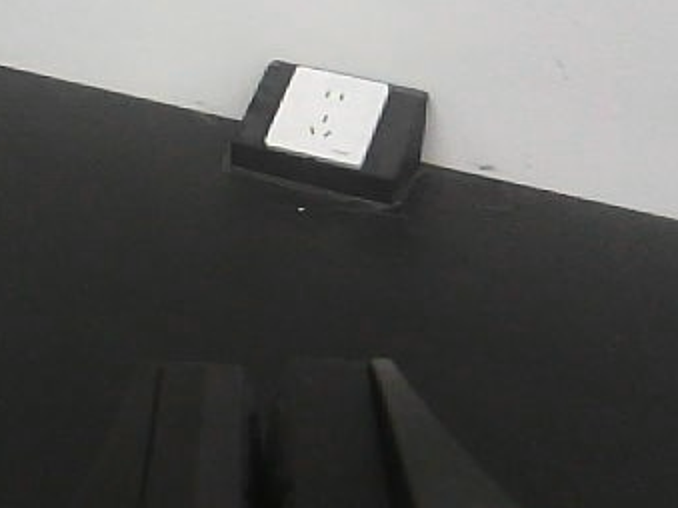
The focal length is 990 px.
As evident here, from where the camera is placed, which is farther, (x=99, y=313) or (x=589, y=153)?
(x=589, y=153)

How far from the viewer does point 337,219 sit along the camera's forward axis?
0.755m

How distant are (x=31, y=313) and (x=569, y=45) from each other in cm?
44.7

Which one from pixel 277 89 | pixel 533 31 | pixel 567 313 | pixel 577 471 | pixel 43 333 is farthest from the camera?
pixel 277 89

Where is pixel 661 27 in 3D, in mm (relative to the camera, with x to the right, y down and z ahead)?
(237, -168, 739)

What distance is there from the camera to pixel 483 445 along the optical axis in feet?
1.846

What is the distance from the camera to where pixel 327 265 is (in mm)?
698

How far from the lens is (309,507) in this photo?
0.094m

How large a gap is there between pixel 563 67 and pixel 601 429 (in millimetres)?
312

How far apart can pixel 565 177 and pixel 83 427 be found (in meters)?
0.457

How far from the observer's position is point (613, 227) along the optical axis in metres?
0.784

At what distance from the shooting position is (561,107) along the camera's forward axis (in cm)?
79.3

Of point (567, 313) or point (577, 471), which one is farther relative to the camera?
point (567, 313)

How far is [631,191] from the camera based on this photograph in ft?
2.653

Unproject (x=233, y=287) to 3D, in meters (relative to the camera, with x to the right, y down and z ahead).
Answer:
(-0.071, 0.022, 0.663)

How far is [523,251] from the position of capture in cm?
74.3

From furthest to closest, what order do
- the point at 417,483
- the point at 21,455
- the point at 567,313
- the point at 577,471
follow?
the point at 567,313
the point at 577,471
the point at 21,455
the point at 417,483

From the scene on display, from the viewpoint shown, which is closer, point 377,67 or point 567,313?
point 567,313

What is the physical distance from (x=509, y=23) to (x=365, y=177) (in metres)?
0.165

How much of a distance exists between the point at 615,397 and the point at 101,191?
1.307 ft

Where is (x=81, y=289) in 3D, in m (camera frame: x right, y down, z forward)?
(-0.170, 0.023, 0.645)

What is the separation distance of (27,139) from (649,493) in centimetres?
55.0

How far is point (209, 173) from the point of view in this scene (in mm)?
796
